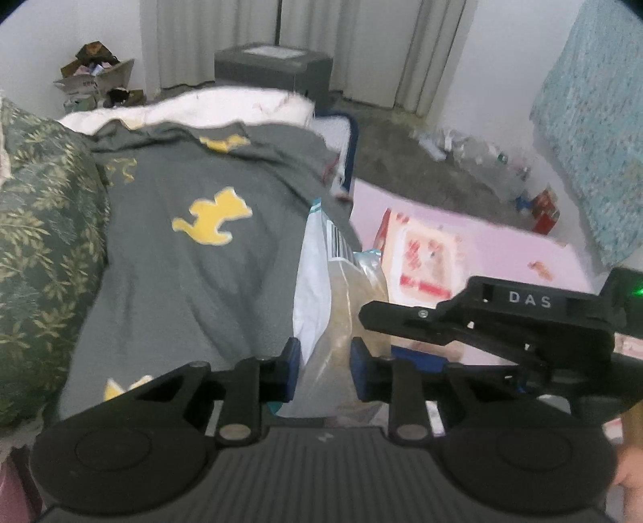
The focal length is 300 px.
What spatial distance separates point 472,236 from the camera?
0.431m

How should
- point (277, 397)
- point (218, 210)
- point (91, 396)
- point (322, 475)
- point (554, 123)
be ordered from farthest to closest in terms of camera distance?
point (554, 123) → point (218, 210) → point (91, 396) → point (277, 397) → point (322, 475)

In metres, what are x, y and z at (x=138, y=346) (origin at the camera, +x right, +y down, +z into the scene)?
(-0.128, 0.050, 0.173)

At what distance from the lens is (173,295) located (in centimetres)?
20.0

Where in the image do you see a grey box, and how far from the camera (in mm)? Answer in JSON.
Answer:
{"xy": [273, 68], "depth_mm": 1234}

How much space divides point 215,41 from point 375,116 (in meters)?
1.314

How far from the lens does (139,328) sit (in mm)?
183

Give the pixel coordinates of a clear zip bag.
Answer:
(342, 306)

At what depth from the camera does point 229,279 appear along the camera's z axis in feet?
0.722

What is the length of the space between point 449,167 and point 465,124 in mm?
453

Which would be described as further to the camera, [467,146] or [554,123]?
[467,146]

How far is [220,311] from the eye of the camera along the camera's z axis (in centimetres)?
20.1

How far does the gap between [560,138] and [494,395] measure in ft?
5.752

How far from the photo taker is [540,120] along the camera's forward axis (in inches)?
48.90

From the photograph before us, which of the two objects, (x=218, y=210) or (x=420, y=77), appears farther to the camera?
(x=420, y=77)

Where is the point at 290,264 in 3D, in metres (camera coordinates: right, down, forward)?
(-0.029, -0.009, 0.252)

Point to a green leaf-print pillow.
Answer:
(40, 242)

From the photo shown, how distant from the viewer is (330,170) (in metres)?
0.318

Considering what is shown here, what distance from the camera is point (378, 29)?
1422 millimetres

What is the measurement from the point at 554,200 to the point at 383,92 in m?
1.309
